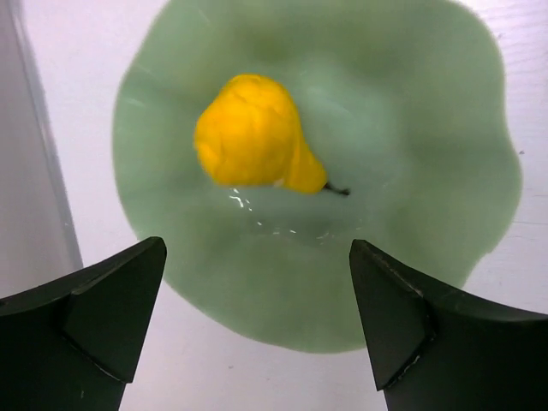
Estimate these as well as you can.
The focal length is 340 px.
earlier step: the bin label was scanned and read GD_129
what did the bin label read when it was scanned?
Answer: it read GD_129
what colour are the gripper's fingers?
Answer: the gripper's fingers are black.
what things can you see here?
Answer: i can see a yellow pear, a pale green bowl, a whitish surface and two black gripper fingers.
between the pale mint-green shallow bowl at [411, 128] and the short dark stem at [336, 190] which is further from camera
Answer: The short dark stem.
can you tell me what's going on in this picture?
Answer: a gripper is held open over a pale green wavy-edged bowl with a yellow pear in it, on a whitish surface.
